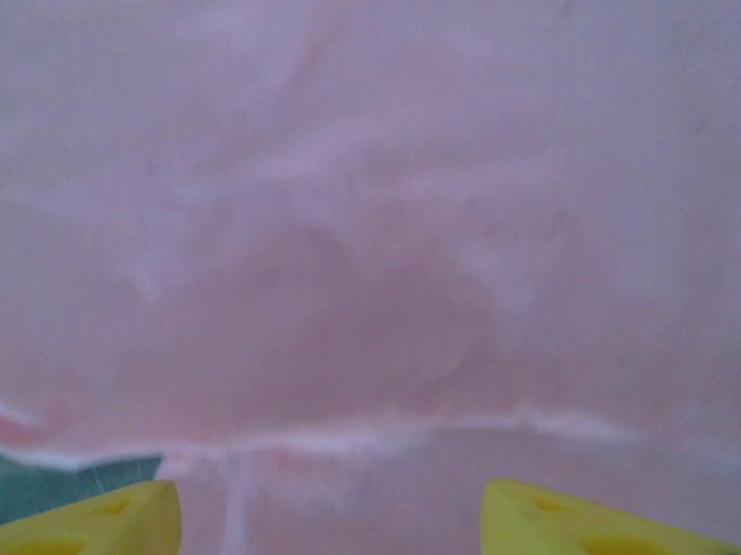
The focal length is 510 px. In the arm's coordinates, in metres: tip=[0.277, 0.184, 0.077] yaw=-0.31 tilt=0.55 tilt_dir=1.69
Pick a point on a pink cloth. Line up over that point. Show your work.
Pink cloth: at (361, 259)
Where the gripper would land: (378, 439)
Error right in the picture ≈ -0.004 m
Error up in the picture ≈ 0.053 m
Picture right, in the arm's axes = (cos(yaw), sin(yaw)) = (cos(-0.31), sin(-0.31)) = (0.952, -0.305)
Picture up, in the arm's axes = (-sin(yaw), cos(yaw)) = (0.305, 0.952)
Move = error right × picture right + error up × picture up = -0.004 × (0.952, -0.305) + 0.053 × (0.305, 0.952) = (0.012, 0.052) m
Goal = tip + move = (0.277, 0.184) + (0.012, 0.052) = (0.289, 0.236) m
Length of the move = √(0.012² + 0.052²) = 0.053 m
Lined up before moving (within 0.02 m)? 0.053 ≥ 0.02, so no
